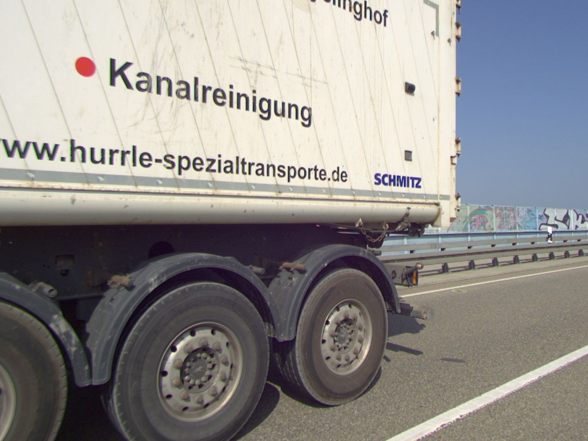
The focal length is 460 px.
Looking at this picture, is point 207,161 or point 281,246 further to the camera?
point 281,246

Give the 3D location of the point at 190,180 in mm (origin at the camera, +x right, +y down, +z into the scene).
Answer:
(-727, -272, 3222)

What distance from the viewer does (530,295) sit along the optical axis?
339 inches

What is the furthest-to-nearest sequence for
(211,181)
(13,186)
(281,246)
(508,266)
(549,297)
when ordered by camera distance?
1. (508,266)
2. (549,297)
3. (281,246)
4. (211,181)
5. (13,186)

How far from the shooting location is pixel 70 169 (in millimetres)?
2260

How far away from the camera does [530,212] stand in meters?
21.1

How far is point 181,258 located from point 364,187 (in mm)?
2181

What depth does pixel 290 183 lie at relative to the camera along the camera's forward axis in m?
3.17

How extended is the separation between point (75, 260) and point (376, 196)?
2.43 m

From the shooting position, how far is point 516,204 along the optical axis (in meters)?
20.3

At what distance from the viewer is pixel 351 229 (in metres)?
5.04

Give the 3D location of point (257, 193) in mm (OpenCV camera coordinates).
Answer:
(-272, -198, 3417)

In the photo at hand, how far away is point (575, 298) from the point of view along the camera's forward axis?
27.2 ft

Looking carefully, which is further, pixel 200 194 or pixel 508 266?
pixel 508 266

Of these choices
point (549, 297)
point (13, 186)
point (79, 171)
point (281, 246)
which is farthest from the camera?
point (549, 297)

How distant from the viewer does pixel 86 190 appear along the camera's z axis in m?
2.78

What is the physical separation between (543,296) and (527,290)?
790 millimetres

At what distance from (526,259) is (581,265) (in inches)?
71.4

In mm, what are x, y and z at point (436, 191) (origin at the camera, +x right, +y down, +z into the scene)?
(1370, -265, 4385)

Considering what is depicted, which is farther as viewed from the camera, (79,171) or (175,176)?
(175,176)

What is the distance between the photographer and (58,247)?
3.14 m

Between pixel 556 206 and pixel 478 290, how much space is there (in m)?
16.5

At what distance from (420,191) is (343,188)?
711 mm
